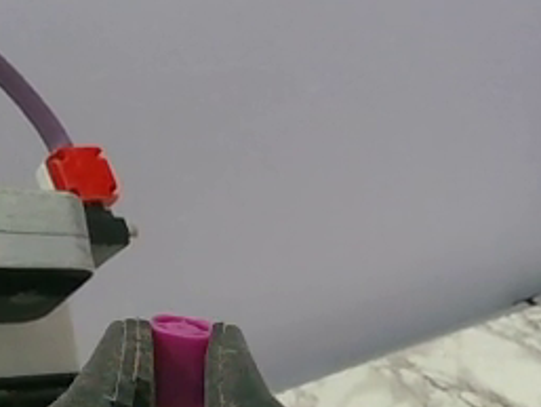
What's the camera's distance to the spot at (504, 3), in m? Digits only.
0.789
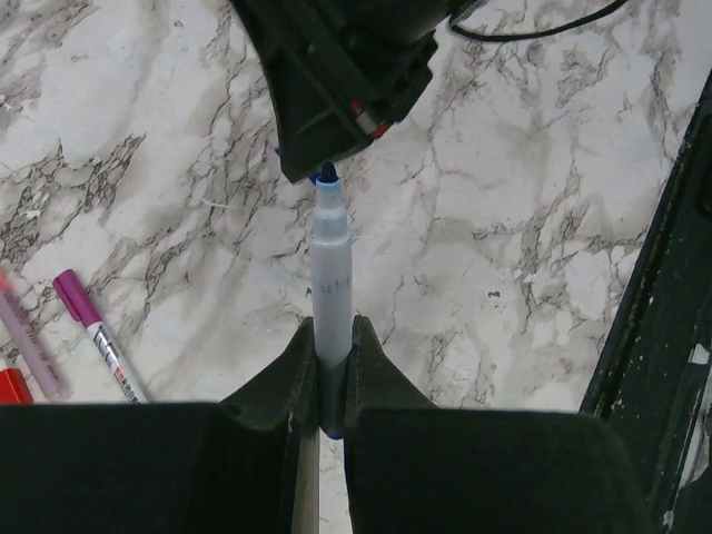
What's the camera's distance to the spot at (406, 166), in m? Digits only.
0.343
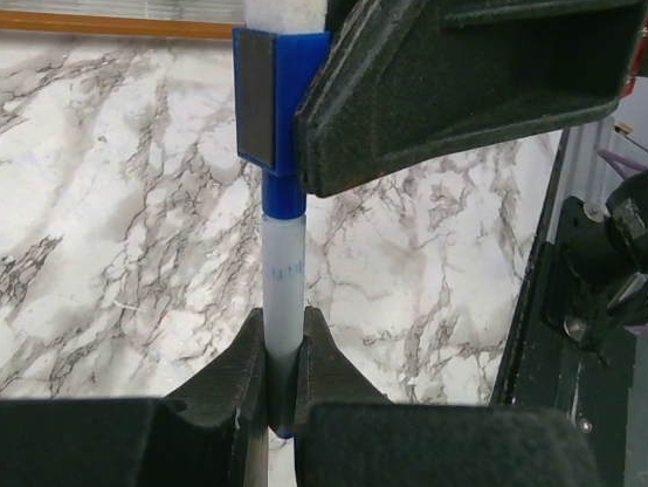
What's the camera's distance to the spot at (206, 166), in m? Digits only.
0.424
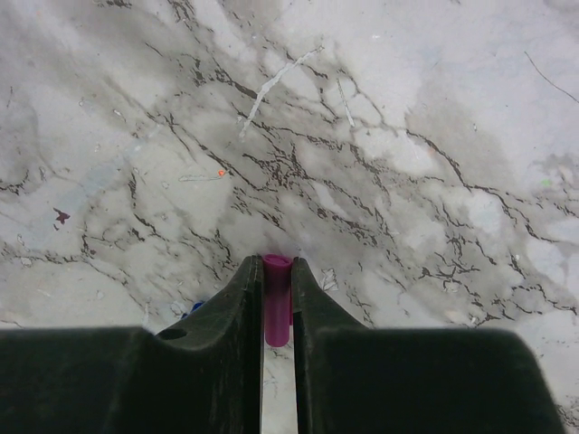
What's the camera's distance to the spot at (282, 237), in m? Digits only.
0.149
